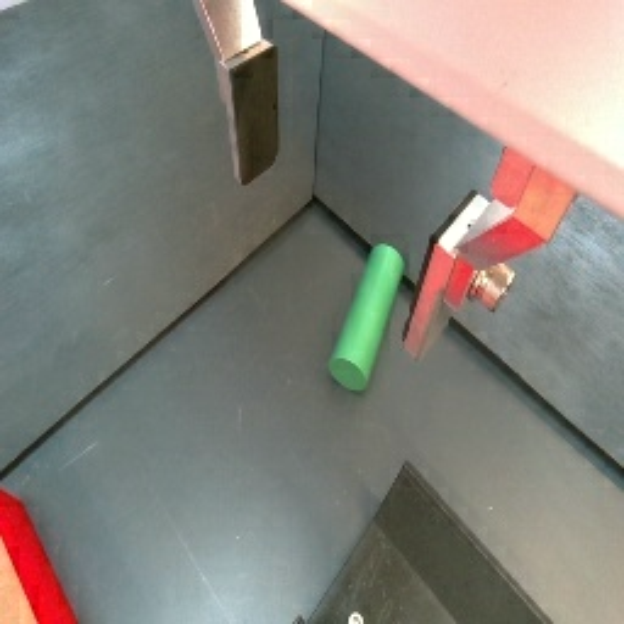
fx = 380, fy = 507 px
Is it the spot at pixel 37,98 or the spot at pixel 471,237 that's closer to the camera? spot at pixel 471,237
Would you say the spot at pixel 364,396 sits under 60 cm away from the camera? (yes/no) yes
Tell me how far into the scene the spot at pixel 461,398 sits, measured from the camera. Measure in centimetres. 31.1
